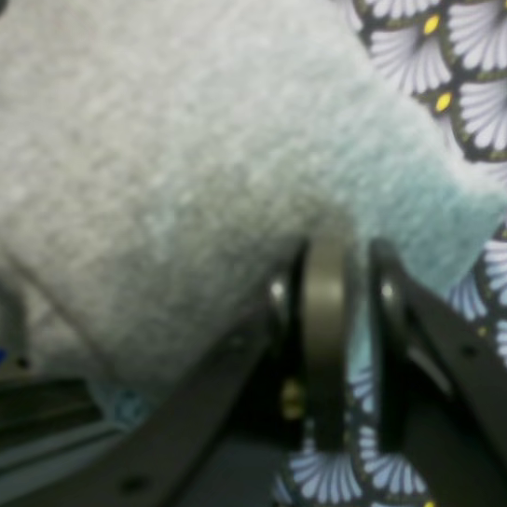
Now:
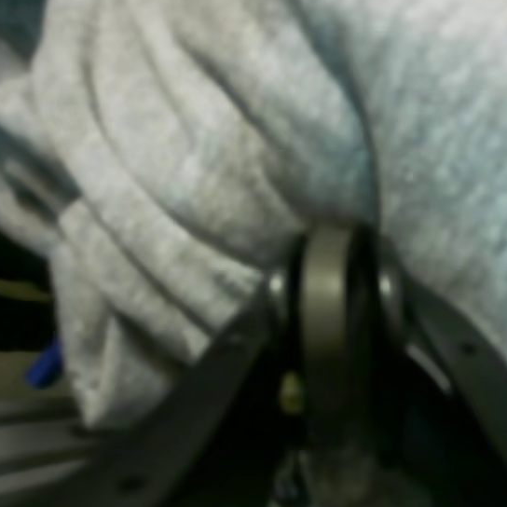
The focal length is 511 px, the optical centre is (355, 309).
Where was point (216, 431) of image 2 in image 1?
on the gripper
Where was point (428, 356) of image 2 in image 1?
on the gripper
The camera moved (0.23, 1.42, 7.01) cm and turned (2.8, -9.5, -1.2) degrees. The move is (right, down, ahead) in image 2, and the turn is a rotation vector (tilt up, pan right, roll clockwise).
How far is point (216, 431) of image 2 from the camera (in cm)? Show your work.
Same point in image 1: it moves with the camera, so can't triangulate
Depth by eye ~ 6.8 cm
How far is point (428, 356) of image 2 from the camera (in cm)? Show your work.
Same point in image 1: it moves with the camera, so can't triangulate
Depth by eye ~ 8.6 cm
